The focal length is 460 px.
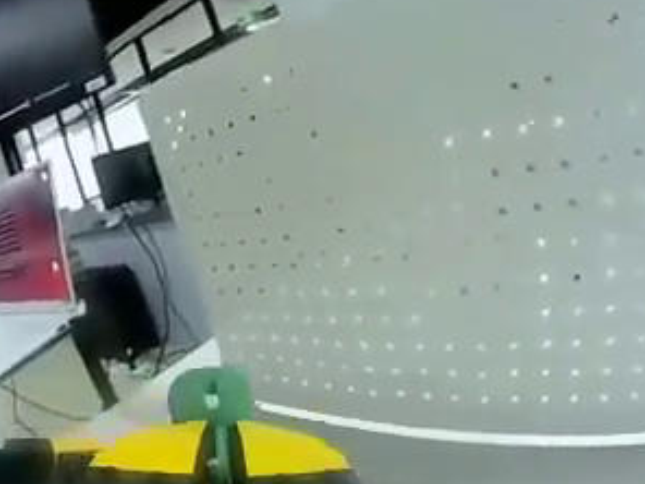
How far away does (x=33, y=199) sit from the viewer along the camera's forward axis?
0.65 m

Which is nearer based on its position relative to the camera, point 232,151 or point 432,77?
point 432,77

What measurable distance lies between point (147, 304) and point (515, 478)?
2.42m

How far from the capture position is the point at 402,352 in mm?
379

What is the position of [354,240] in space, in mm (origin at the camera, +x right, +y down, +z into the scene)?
(25, -1, 365)

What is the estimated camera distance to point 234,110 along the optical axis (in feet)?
1.23

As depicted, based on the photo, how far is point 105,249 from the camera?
8.660 ft

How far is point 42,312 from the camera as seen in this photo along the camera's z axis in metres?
0.67

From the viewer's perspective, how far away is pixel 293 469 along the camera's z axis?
84mm

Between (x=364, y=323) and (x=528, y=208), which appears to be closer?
(x=528, y=208)

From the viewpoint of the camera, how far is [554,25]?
0.23 metres

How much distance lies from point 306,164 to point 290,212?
46 millimetres

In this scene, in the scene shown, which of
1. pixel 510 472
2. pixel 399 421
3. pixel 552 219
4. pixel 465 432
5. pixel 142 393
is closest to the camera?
pixel 552 219

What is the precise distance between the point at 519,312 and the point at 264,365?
272 millimetres

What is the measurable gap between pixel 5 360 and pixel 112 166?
2.35 metres

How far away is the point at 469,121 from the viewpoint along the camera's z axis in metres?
0.28

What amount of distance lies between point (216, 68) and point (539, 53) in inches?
10.18

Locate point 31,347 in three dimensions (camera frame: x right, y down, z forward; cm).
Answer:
(-40.9, 16.3, 55.6)

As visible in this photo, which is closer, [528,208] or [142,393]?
[528,208]

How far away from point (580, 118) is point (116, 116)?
17.624 ft

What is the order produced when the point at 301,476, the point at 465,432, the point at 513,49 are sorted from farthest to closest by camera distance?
the point at 465,432
the point at 513,49
the point at 301,476

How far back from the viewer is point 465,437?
1.233 ft

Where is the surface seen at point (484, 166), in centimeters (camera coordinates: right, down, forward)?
(11.0, -4.7, 29.1)
